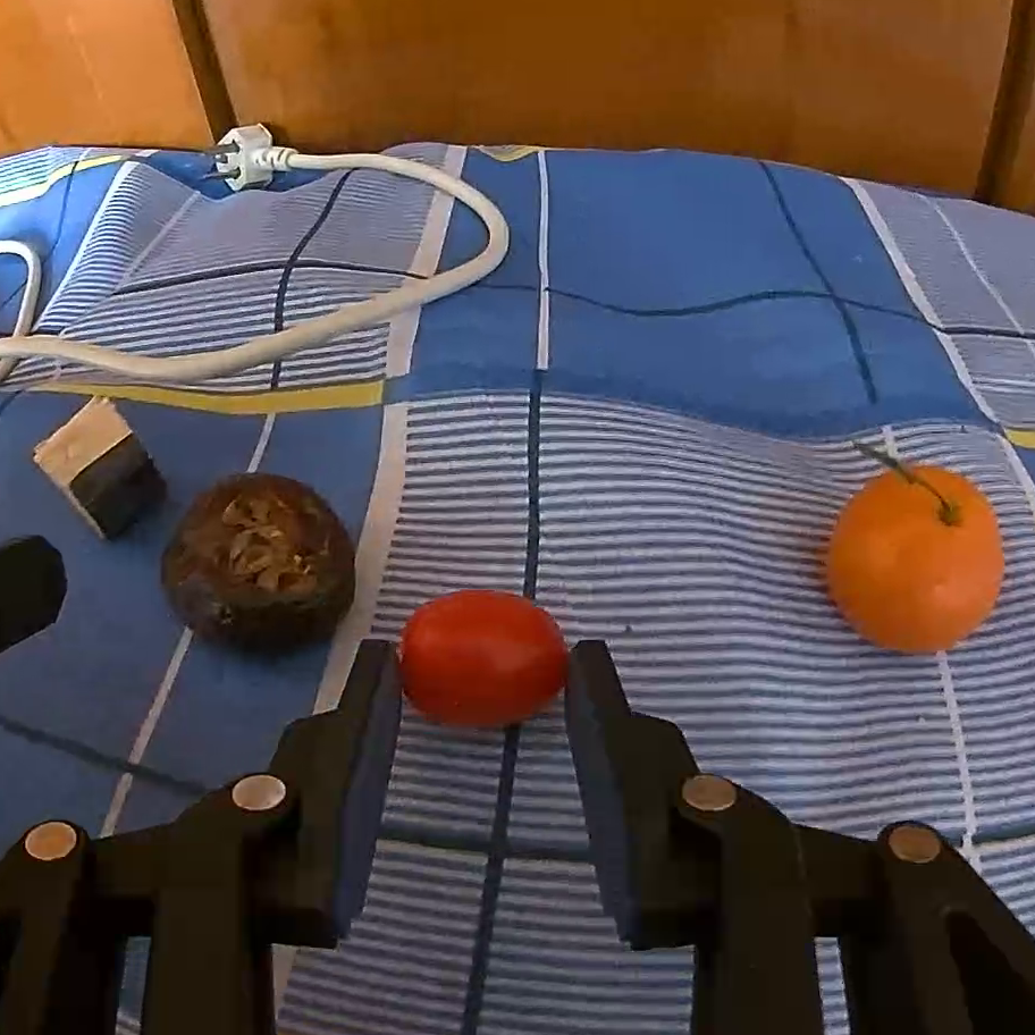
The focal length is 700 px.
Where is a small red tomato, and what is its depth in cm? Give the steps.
Position in the image: (486, 655)
Endpoints: (483, 589), (483, 728)
Size in the image = 728 − 589 = 139 px
True size ≈ 2.5 cm
Distance = focal length × true size ÷ size in the image = 700 × 2.5 ÷ 139 = 12.6 cm
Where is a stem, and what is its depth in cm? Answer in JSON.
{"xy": [950, 510], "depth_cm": 11.4}
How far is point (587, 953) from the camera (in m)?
0.098
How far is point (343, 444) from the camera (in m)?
0.179
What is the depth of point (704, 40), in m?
0.246
